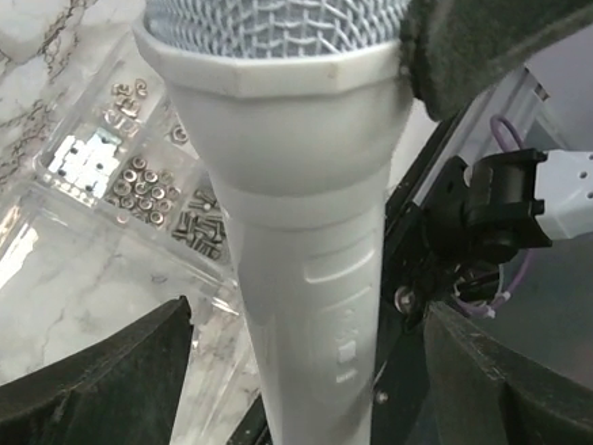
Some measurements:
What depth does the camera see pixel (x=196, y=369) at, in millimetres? Estimated at 104 millimetres.
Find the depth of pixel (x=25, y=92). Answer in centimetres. The camera is 40.9 centimetres from pixel (x=25, y=92).
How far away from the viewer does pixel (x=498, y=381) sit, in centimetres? About 7.9 centimetres from the camera.
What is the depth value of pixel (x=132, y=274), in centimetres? Roughly 41.3 centimetres.
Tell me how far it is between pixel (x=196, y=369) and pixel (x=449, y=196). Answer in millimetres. I'd say 506 millimetres.
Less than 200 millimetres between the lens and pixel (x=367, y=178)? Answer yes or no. Yes
